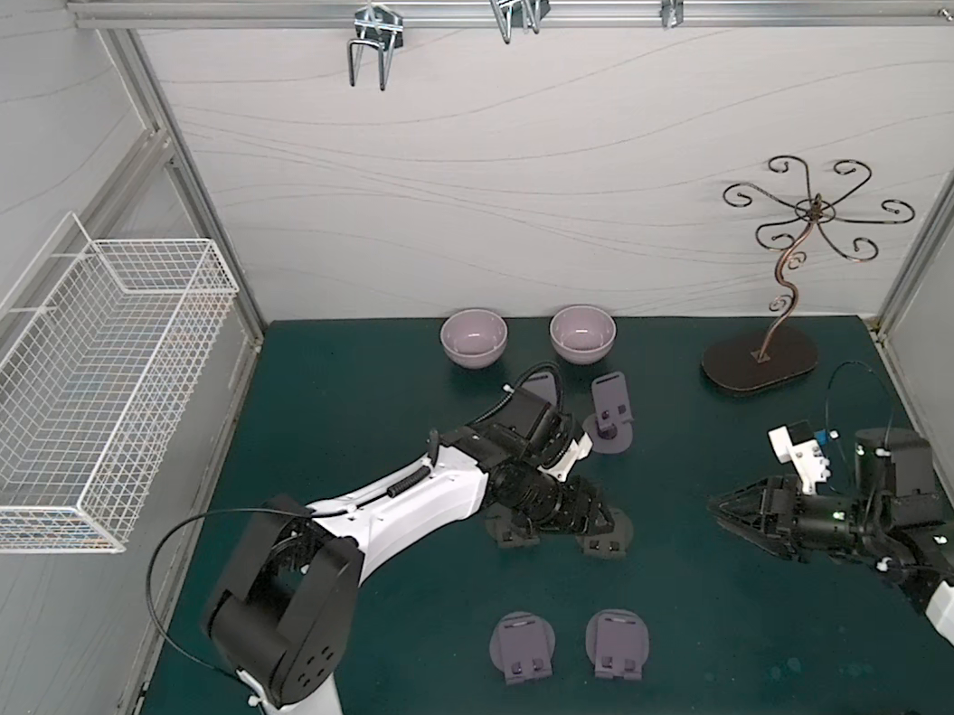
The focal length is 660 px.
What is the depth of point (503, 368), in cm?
120.2
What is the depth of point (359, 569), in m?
0.486
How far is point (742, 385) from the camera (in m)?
1.136
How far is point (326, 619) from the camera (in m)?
0.463
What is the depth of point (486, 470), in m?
0.634
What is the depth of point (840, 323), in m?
1.259
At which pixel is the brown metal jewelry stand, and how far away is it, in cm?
(759, 361), 117.2 cm
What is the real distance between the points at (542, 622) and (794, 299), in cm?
64.4
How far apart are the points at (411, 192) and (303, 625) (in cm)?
77.1
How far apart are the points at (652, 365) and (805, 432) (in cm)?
48.0
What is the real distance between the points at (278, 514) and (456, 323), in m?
0.699
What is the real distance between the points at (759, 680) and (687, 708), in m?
0.100
